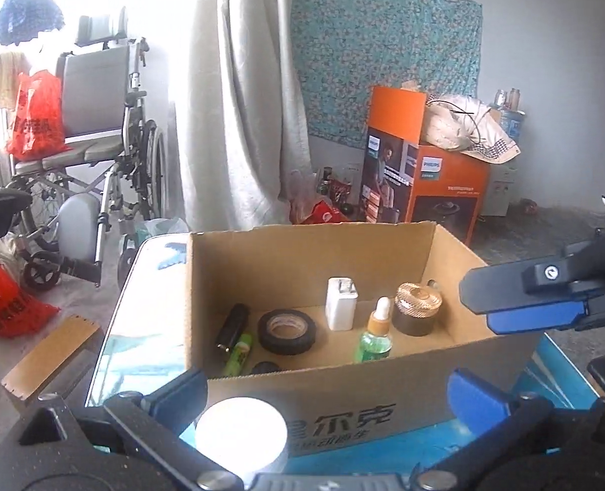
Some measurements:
In this image, is the spot at x=442, y=281 over 0.8 meters away from the camera?
Answer:
No
Guess how far the white-capped bottle at x=242, y=436 is from the lens. [m] Just the number.
Answer:
0.193
Farther one, the green dropper bottle at x=374, y=332 or the ribbed gold lid at x=415, y=309?
Answer:
ribbed gold lid
Find which of the black cylinder at x=233, y=327 and the spot at x=46, y=225 lies farther from the camera.
Answer:
spot at x=46, y=225
Is the spot at x=34, y=274 more in the foreground than the green tube at x=240, y=354?
Answer:
No
By what amount is the spot at x=164, y=49 deeper than the white plug adapter at x=340, y=304, in m? Just the number.
Answer:
1.218
Under 0.4 meters from the camera, the spot at x=92, y=264?
Answer:
No
